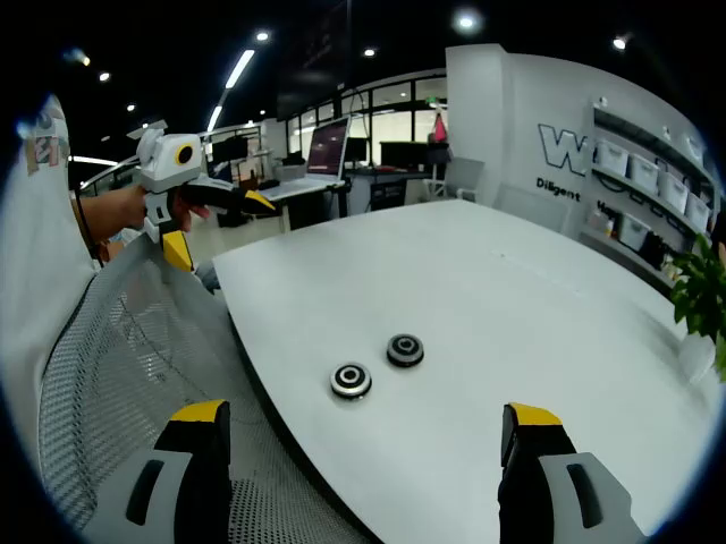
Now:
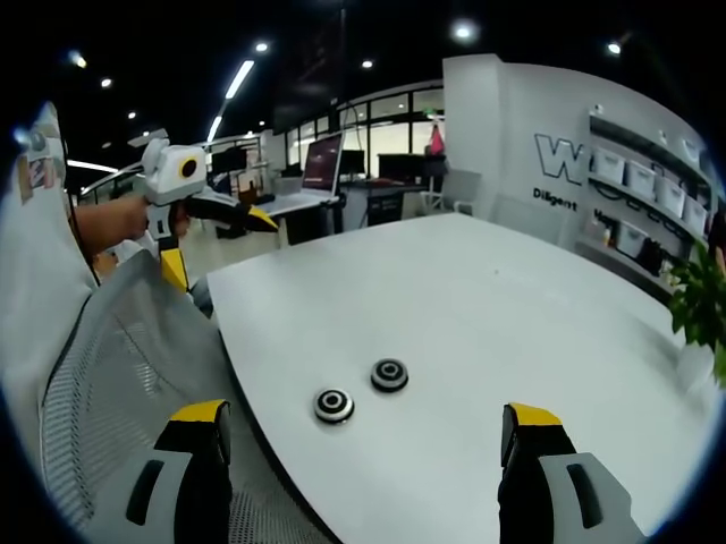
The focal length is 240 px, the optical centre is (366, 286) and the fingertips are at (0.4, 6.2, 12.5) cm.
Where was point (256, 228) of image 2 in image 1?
[256, 212]
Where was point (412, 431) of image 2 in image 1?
[430, 406]
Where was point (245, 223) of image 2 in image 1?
[242, 207]
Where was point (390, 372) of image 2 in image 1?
[406, 347]
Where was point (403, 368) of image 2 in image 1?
[418, 344]
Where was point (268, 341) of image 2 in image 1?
[278, 320]
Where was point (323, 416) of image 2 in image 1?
[341, 391]
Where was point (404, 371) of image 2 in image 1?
[420, 346]
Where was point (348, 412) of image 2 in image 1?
[366, 387]
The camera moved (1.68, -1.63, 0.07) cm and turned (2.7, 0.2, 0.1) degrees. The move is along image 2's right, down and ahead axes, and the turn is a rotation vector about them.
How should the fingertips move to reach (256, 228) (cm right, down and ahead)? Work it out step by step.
In image 1: (256, 212)
Lens distortion: too large to triangulate
Depth by eye ≈ 27.7 cm
Right of the camera ≈ -13.9 cm
Down from the camera ≈ -7.4 cm
Offset = (right, down, depth) − fingertips = (-13.9, -7.4, 27.7) − (0.4, 6.2, 12.5) = (-14.3, -13.6, 15.2) cm
Between the fingers? no
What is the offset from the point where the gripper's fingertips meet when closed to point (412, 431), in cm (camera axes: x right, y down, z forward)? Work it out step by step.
In image 1: (430, 406)
Lens distortion: large, but it has little effect on this depth
Corrected for the turn = (430, 406) rotated by (-2.7, -0.2, -0.1) degrees = (431, 420)
Parallax in x = 431 − 412 = 19 px
Pixels from centre = 431 − 366 = 65 px
Depth = (focal length × move right − pixels from centre × move ahead) ÷ parallax = (240 × 1.68 − 65 × 0.07) ÷ 19 = (403.2 − 4.55) ÷ 19 = 398.65 ÷ 19 = 21.0 cm
Right of the camera ≈ 4.7 cm
Down from the camera ≈ 14.9 cm
Offset = (right, down, depth) − fingertips = (4.7, 14.9, 21.0) − (0.4, 6.2, 12.5) = (4.3, 8.7, 8.5) cm
Between the fingers? no
